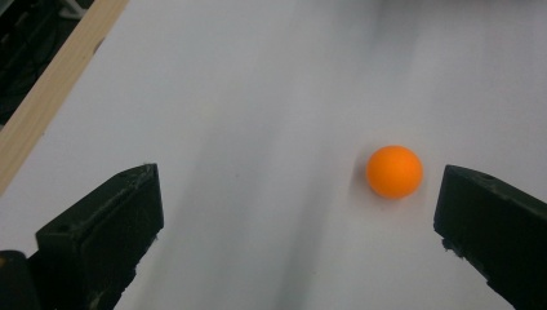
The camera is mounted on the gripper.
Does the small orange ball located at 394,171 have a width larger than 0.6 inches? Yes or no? Yes
